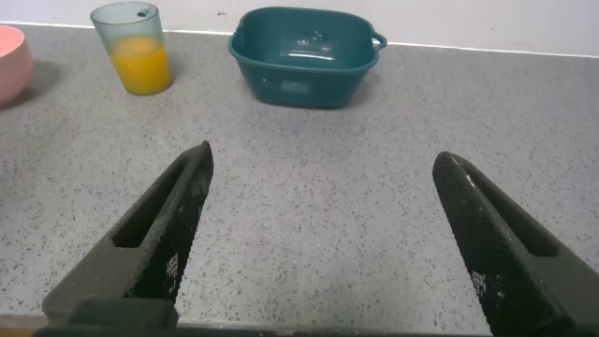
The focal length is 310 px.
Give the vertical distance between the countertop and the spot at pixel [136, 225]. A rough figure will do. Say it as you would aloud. nineteen centimetres
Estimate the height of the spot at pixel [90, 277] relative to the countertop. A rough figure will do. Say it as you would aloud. twenty centimetres
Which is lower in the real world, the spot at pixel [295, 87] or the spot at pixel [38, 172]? the spot at pixel [38, 172]
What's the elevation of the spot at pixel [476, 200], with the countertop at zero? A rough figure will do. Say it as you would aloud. nineteen centimetres
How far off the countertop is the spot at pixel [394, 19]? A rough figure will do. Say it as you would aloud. five centimetres
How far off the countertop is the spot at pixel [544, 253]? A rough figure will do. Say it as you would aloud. twenty centimetres
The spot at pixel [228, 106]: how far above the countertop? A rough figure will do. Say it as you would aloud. zero centimetres
